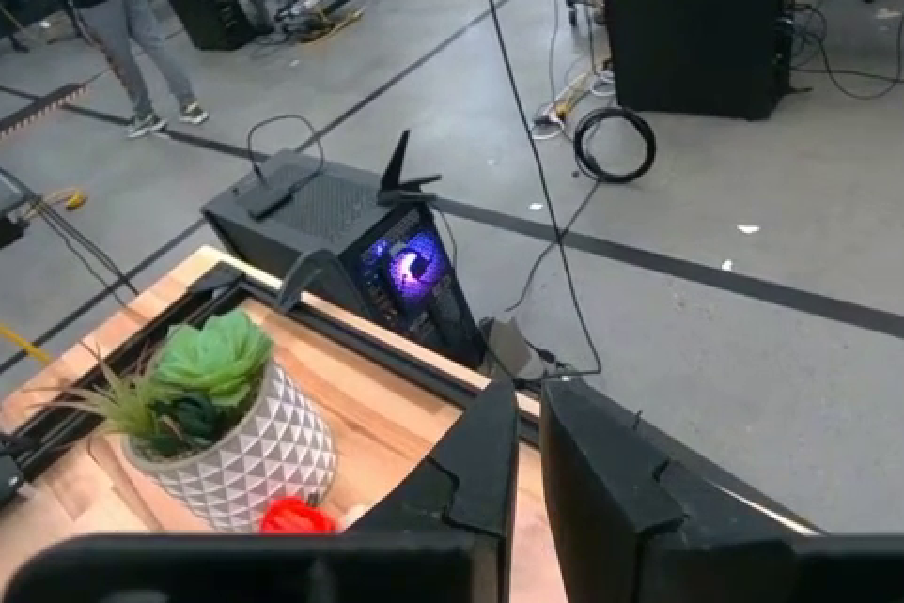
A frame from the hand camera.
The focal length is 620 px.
[INFO] the potted plant side relative to gripper (left/right): Left
[INFO] vertical error from the gripper axis to the potted plant, wrist view: Down: 0.183 meters
[INFO] forward gap from the fingertips along the tool axis to the potted plant: 0.295 meters
